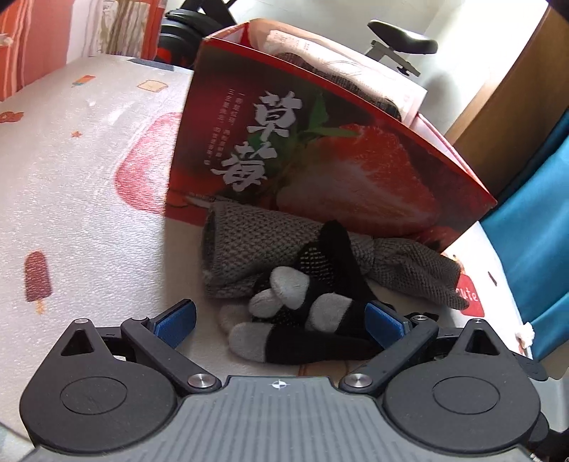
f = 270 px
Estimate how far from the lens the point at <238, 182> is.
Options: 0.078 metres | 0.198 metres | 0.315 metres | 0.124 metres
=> 0.198 metres
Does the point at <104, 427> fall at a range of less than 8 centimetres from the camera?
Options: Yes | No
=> Yes
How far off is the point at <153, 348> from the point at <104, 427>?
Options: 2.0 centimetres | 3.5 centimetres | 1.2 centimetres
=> 3.5 centimetres
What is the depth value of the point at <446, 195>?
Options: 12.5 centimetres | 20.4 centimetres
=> 20.4 centimetres
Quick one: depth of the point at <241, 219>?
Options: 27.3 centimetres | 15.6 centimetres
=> 15.6 centimetres
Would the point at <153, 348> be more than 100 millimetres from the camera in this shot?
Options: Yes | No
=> No
